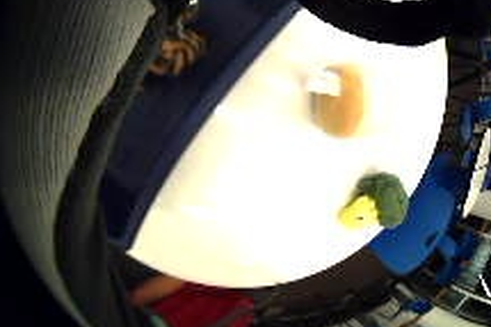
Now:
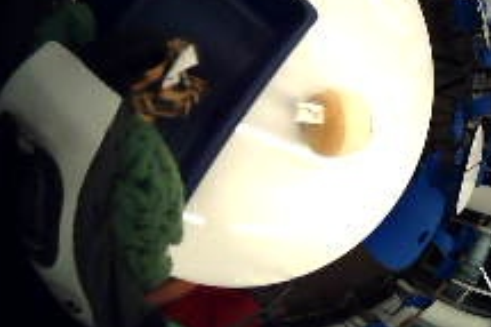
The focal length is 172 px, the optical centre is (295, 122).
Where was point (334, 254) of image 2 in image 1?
[338, 256]
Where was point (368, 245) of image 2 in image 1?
[375, 247]
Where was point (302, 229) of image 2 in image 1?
[305, 221]
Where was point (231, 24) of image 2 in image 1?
out of view
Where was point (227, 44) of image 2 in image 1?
[230, 4]
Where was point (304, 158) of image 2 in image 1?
[311, 137]
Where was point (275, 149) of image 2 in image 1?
[277, 123]
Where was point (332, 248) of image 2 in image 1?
[335, 247]
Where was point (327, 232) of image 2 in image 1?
[333, 226]
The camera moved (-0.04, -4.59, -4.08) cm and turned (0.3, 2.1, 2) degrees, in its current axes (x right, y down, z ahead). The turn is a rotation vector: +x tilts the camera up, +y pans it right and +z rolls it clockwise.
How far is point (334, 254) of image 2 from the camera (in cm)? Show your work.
Match in image 1: (338, 256)
Lens distortion: too large to triangulate
Depth ~ 40.7 cm
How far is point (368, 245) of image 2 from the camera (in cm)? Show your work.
Match in image 1: (375, 247)
Lens distortion: too large to triangulate
Depth ~ 69.3 cm
